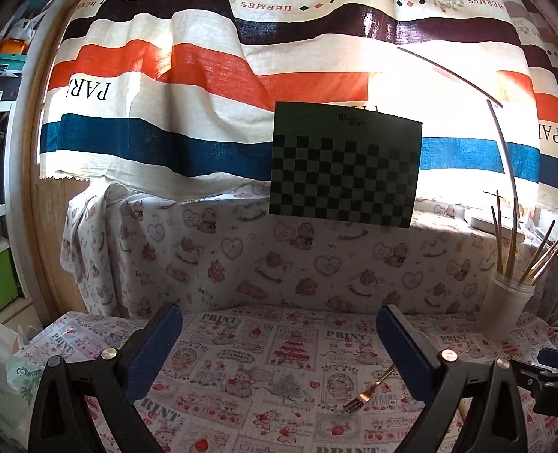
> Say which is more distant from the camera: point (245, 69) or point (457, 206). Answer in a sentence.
Point (457, 206) is further away.
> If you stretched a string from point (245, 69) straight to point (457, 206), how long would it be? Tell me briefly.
Straight line: 0.446 m.
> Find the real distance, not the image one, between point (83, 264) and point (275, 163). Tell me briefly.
Looks like 0.431 m.
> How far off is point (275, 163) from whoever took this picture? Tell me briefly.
Roughly 0.252 m.
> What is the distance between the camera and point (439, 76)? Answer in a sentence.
It's 0.287 m away.
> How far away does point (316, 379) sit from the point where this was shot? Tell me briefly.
Maybe 0.195 m.
